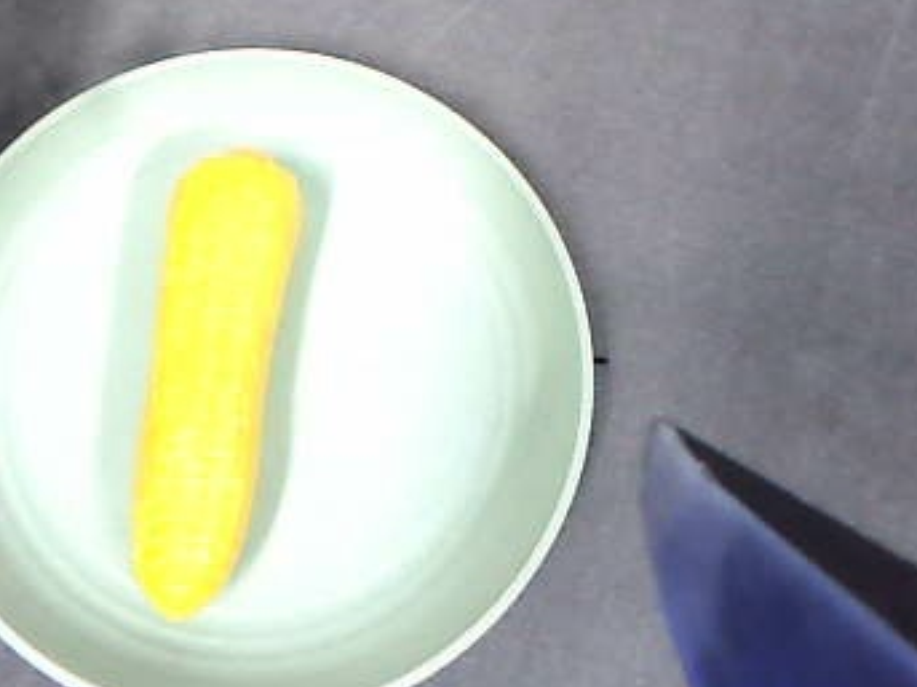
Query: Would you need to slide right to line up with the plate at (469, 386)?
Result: Yes.
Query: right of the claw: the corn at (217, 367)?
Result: No.
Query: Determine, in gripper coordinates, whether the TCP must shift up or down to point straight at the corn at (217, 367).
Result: down
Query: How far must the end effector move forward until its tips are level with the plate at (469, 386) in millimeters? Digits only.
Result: 213
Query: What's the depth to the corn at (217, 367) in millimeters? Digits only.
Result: 339
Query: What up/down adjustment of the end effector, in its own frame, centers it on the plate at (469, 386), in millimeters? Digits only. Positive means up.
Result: -111
